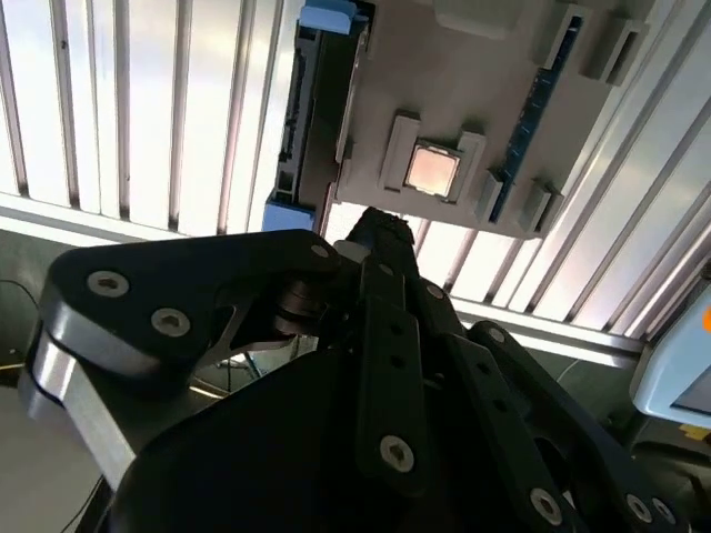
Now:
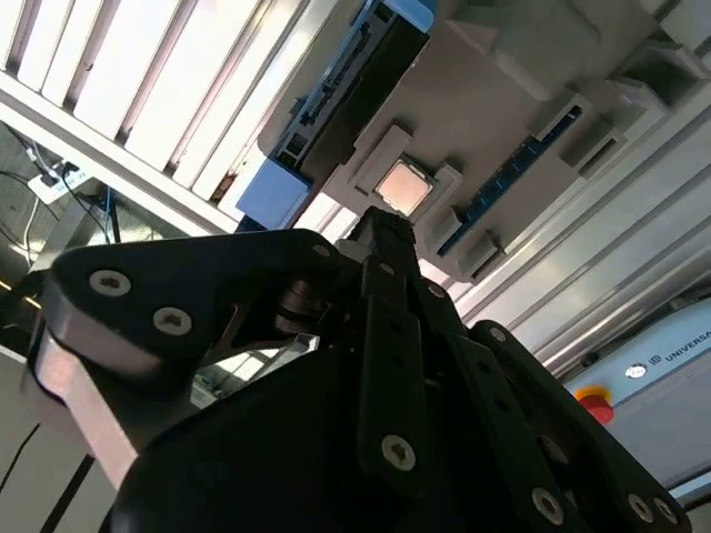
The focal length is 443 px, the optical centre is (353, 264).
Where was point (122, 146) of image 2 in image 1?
[176, 230]
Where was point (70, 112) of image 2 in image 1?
[127, 219]
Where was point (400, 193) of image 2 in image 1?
[430, 177]
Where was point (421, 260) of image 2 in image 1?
[477, 232]
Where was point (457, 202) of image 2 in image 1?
[491, 163]
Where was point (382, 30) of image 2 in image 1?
[314, 48]
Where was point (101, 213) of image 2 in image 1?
hidden
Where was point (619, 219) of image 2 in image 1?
[681, 110]
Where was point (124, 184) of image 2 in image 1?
hidden
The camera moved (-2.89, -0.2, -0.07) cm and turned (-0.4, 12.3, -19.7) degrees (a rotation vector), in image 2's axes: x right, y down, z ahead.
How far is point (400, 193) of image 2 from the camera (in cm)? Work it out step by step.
Match in image 1: (430, 177)
Lens distortion: small
Corrected for the turn = (430, 177) rotated by (0.4, -12.3, 19.7) degrees = (361, 190)
Parallax in x = 361 - 400 = -39 px
Pixels from centre = 361 - 353 = 8 px
Depth = (focal length × move right - pixels from centre × move ahead) / parallax = (443 × (-2.89) - 8 × (-0.07)) / (-39) = (-1280.27 - (-0.56)) / (-39) = -1279.71 / (-39) = 32.8 cm
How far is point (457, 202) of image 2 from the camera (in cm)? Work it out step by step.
Match in image 1: (491, 163)
Lens distortion: small
Corrected for the turn = (491, 163) rotated by (0.4, -12.3, 19.7) degrees = (418, 199)
Parallax in x = 418 - 457 = -39 px
Pixels from centre = 418 - 353 = 65 px
Depth = (focal length × move right - pixels from centre × move ahead) / parallax = (443 × (-2.89) - 65 × (-0.07)) / (-39) = (-1280.27 - (-4.55)) / (-39) = -1275.72 / (-39) = 32.7 cm
